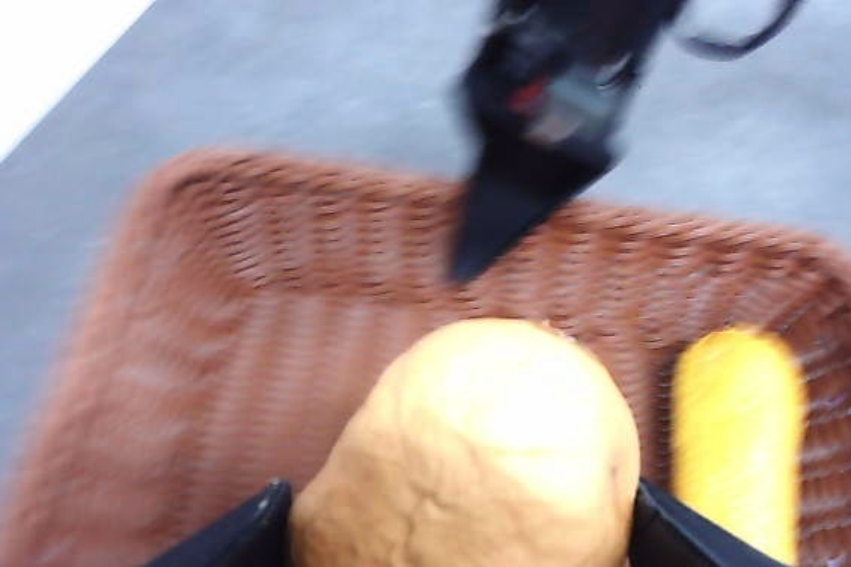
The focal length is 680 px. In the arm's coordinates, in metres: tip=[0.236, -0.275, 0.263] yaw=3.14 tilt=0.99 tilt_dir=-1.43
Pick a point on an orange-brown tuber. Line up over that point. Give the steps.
Orange-brown tuber: pixel (469, 511)
Spot straight below the gripper: (456, 501)
Offset right in the image ≈ 0.007 m
Offset up in the image ≈ -0.011 m
Image right, in the arm's axes = (cos(yaw), sin(yaw)) = (cos(3.14), sin(3.14)) = (-1.000, 0.002)
Image up, in the arm's axes = (-sin(yaw), cos(yaw)) = (-0.002, -1.000)
Move = offset right * image right + offset up * image up = 0.007 * (-1.000, 0.002) + (-0.011) * (-0.002, -1.000) = (-0.007, 0.011) m
Goal = tip + move = (0.236, -0.275) + (-0.007, 0.011) = (0.229, -0.264) m
Distance to move = sqrt((-0.007)^2 + 0.011^2) = 0.013 m
Lined up before the move (within 0.02 m)? 0.013 < 0.02, so yes
